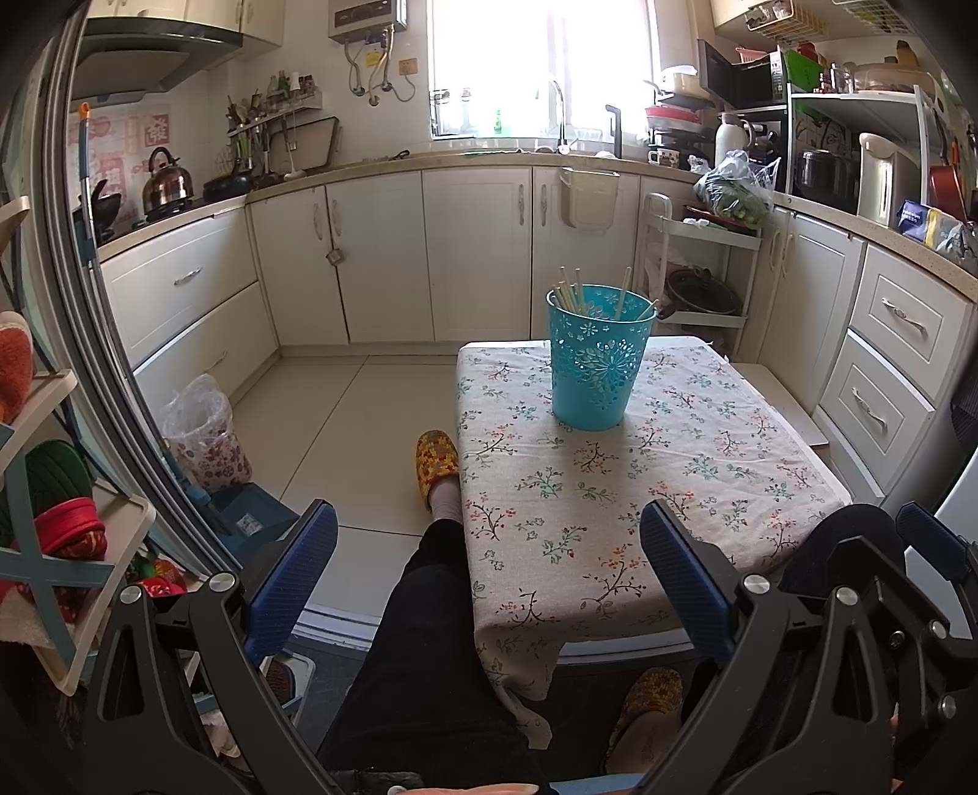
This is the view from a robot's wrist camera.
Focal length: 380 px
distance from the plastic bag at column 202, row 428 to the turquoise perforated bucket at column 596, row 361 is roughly 0.934 metres
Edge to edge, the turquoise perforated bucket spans 0.114 metres.
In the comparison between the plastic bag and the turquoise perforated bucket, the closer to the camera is the turquoise perforated bucket.
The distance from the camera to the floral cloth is 0.375 metres.
